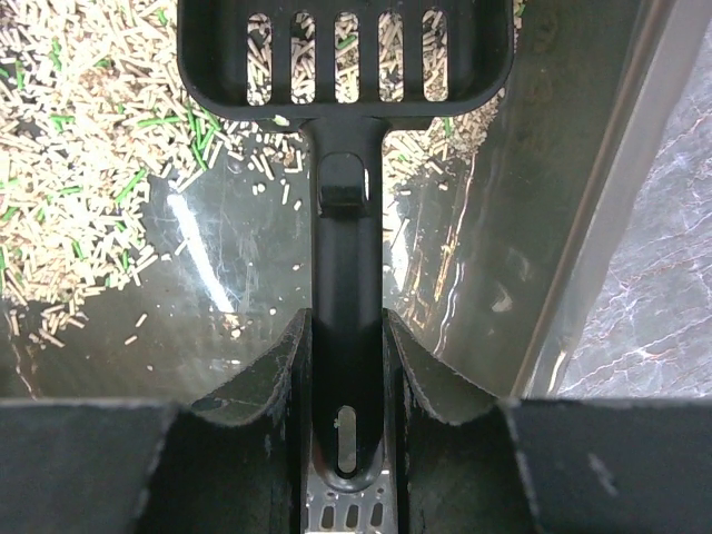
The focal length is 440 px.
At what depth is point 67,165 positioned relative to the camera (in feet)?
0.596

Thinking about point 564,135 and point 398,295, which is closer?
point 564,135

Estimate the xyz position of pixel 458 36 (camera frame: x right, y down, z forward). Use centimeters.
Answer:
(3.3, -7.3, 13.6)

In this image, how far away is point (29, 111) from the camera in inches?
6.79

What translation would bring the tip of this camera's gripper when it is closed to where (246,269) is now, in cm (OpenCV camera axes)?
(-4.9, -1.7, 5.7)

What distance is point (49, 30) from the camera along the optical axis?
0.533 feet

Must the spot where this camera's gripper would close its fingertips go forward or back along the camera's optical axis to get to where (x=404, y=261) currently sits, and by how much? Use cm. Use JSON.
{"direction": "forward", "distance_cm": 6.2}

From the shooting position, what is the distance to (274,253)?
0.669 ft

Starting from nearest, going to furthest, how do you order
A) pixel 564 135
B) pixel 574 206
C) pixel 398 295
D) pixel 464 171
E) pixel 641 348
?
pixel 574 206
pixel 564 135
pixel 464 171
pixel 398 295
pixel 641 348

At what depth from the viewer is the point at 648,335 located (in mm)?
242

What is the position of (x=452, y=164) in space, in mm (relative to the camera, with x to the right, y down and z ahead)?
(44, -46, 195)

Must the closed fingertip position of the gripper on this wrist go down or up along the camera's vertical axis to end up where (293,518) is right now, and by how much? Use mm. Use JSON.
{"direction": "down", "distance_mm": 33}

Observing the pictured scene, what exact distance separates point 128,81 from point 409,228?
0.434 feet

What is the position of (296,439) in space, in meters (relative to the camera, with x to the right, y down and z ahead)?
(-0.012, 0.037, 0.092)

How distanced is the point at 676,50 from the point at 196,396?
237 mm

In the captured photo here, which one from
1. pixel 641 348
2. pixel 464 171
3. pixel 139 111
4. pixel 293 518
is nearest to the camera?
pixel 293 518

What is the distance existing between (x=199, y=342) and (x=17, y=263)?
8.8 cm

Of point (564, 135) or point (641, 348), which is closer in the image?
point (564, 135)

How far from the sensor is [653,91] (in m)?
0.101

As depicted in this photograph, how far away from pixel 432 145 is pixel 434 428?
0.156 m

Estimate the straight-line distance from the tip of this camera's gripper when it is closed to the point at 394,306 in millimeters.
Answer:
74

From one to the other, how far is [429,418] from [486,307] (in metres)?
0.147

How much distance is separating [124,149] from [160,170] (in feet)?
0.053

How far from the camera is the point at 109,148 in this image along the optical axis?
0.588ft

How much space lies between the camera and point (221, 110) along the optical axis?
13.0 cm

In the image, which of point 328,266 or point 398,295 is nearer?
point 328,266

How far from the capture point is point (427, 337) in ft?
0.747
